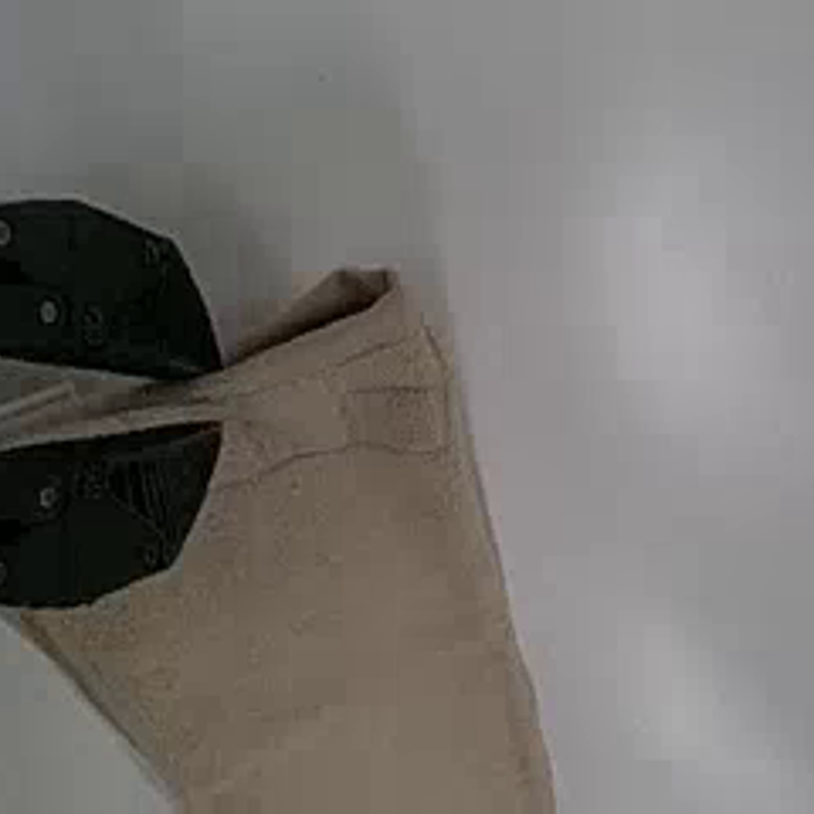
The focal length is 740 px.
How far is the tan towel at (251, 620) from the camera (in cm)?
28.5
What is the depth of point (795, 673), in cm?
56.2
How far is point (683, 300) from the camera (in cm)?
31.7
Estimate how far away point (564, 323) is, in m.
0.29
